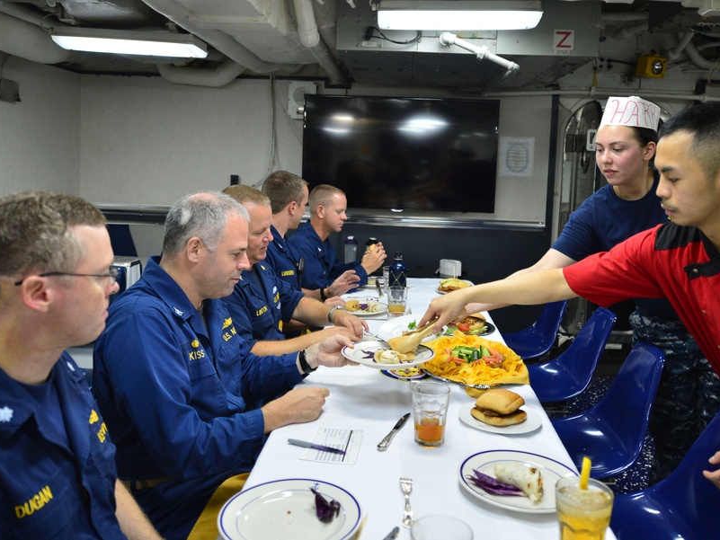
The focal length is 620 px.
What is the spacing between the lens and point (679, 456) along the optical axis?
2714 mm

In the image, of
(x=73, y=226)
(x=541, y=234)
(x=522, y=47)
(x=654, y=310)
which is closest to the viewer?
(x=73, y=226)

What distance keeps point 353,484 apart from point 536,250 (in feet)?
16.9

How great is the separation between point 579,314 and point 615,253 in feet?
14.0

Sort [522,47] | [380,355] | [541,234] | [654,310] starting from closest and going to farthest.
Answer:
[380,355]
[654,310]
[522,47]
[541,234]

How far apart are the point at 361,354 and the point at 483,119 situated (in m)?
4.35

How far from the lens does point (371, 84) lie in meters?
6.24

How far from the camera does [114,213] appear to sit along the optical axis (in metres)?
6.55

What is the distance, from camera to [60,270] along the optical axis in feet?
4.01

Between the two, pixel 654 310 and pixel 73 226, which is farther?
pixel 654 310

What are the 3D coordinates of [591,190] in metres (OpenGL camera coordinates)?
(2.27, 0.78, -5.96)

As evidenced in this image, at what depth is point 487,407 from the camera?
1.87 meters

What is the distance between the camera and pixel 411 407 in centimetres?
201

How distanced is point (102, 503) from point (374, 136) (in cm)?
509

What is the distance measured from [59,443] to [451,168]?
5.24 metres

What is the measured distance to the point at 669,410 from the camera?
8.74ft

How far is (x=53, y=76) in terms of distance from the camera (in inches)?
238

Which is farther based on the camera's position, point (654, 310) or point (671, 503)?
point (654, 310)

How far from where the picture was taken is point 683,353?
102 inches

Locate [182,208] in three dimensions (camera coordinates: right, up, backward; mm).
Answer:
(-582, 200, -2041)

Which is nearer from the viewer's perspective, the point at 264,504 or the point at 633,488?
the point at 264,504

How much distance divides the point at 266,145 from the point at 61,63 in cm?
206

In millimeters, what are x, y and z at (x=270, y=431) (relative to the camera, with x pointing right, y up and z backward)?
(-265, -477, -1831)
